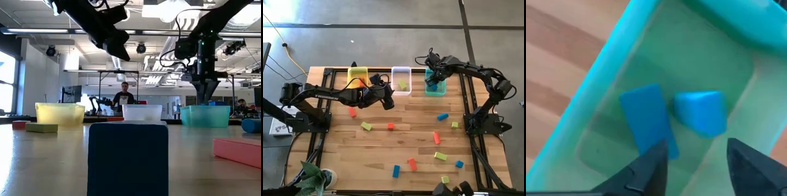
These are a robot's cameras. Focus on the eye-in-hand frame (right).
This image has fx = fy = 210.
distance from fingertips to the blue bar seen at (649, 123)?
Approx. 0.064m.

